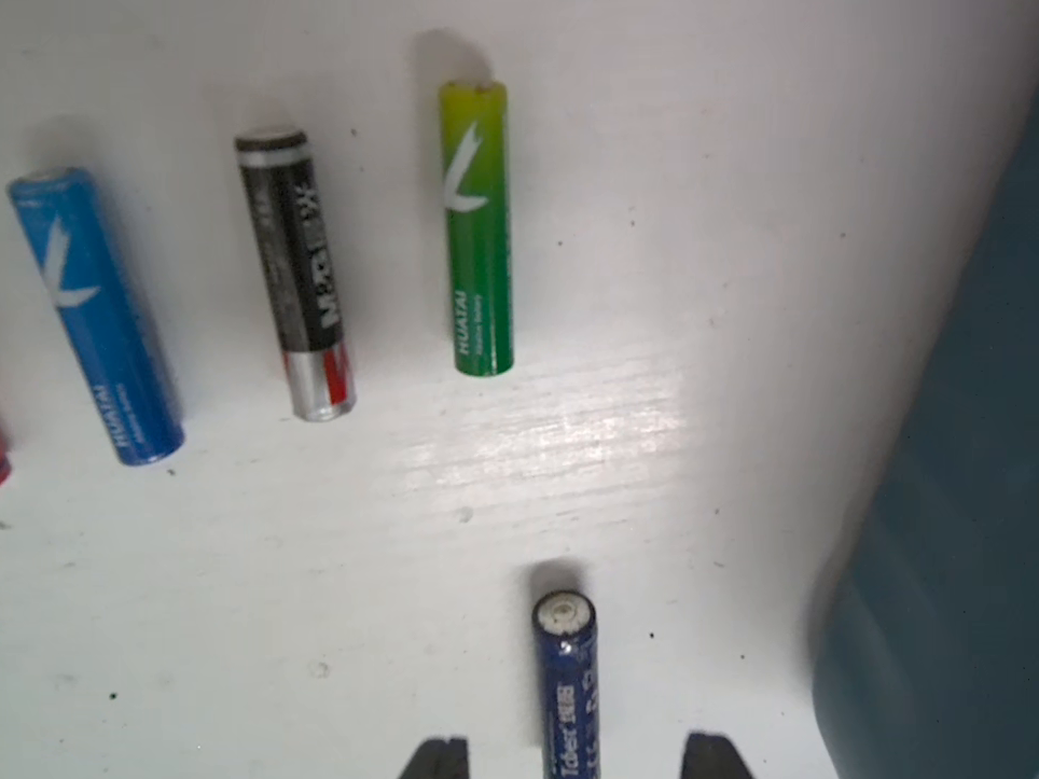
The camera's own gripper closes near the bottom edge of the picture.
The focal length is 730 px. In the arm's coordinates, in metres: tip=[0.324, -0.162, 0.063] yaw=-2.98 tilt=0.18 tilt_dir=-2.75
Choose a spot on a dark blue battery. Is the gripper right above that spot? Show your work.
Dark blue battery: at (567, 633)
Where the gripper would land: (536, 513)
Offset right in the image ≈ 0.004 m
Offset up in the image ≈ -0.020 m
Image right, in the arm's axes = (cos(yaw), sin(yaw)) = (cos(-2.98), sin(-2.98)) = (-0.987, -0.161)
Image up, in the arm's axes = (-sin(yaw), cos(yaw)) = (0.161, -0.987)
Move = offset right × image right + offset up × image up = 0.004 × (-0.987, -0.161) + (-0.020) × (0.161, -0.987) = (-0.007, 0.019) m
Target = tip + move = (0.324, -0.162) + (-0.007, 0.019) = (0.317, -0.143) m
Length of the move = √((-0.007)² + 0.019²) = 0.02025 m
Lined up (within 0.02 m)? 0.02025 ≥ 0.02, so no
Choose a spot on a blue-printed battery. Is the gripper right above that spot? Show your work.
Blue-printed battery: at (57, 202)
Where the gripper would land: (536, 513)
Offset right in the image ≈ -0.066 m
Offset up in the image ≈ 0.063 m
Image right, in the arm's axes = (cos(yaw), sin(yaw)) = (cos(-2.98), sin(-2.98)) = (-0.987, -0.161)
Image up, in the arm's axes = (-sin(yaw), cos(yaw)) = (0.161, -0.987)
Move = offset right × image right + offset up × image up = -0.066 × (-0.987, -0.161) + 0.063 × (0.161, -0.987) = (0.075, -0.052) m
Target = tip + move = (0.324, -0.162) + (0.075, -0.052) = (0.399, -0.214) m
Length of the move = √(0.075² + (-0.052)²) = 0.091 m
Lined up (within 0.02 m)? 0.091 ≥ 0.02, so no
